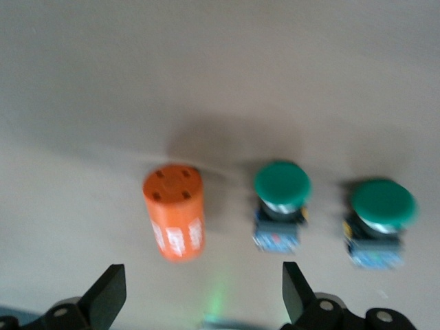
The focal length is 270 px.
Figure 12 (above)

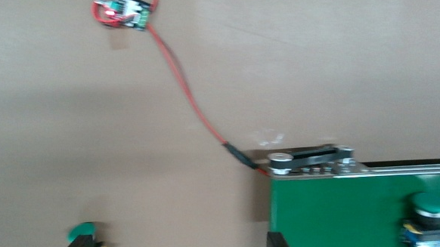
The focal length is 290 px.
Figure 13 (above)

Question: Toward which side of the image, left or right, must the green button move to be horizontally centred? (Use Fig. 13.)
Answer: left

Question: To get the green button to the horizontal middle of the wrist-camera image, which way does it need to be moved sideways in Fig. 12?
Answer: left

